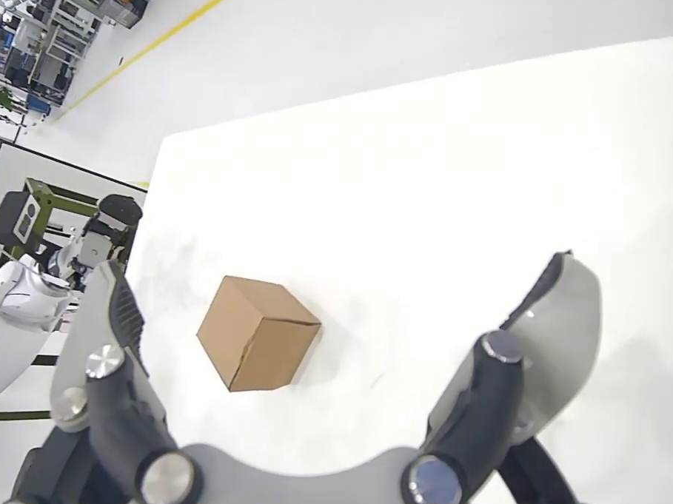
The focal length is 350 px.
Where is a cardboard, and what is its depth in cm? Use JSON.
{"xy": [256, 334], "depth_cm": 32.5}
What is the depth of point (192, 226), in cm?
60.9
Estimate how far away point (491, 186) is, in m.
0.28
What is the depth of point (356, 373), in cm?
33.2
